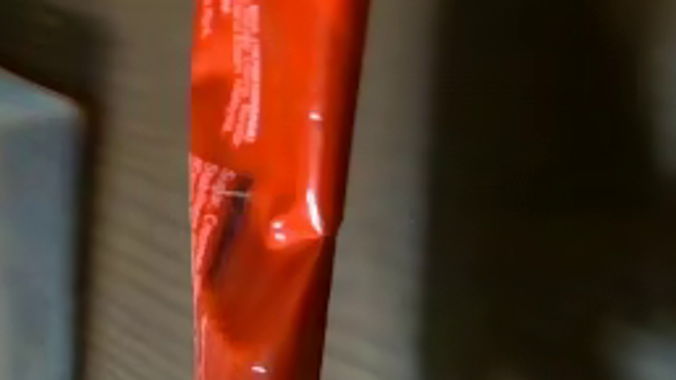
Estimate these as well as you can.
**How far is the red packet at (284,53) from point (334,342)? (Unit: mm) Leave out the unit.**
59

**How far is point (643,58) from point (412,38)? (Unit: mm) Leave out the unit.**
28

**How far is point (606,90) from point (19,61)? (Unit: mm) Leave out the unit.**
118

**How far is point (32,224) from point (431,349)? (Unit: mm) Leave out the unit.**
75

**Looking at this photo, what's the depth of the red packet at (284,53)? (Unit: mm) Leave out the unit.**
74

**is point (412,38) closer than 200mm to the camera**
yes

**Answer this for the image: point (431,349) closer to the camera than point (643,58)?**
no

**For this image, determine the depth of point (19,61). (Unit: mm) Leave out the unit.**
165

